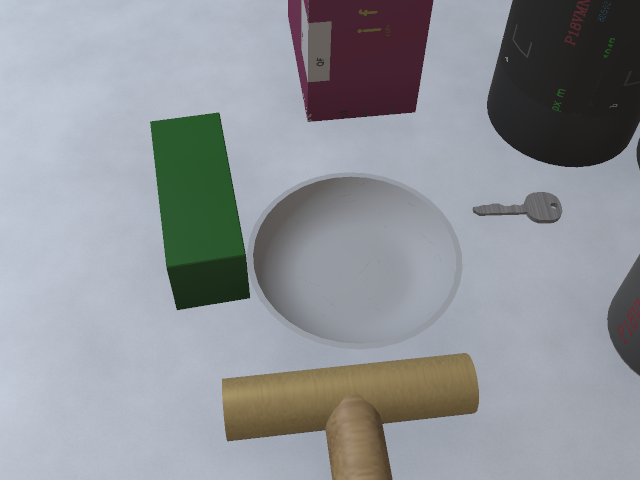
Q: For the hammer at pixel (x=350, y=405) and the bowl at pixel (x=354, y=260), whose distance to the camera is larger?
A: The bowl.
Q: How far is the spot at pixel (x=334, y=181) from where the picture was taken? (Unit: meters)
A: About 0.415 meters.
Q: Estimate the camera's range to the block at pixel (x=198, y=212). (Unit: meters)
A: About 0.377 meters.
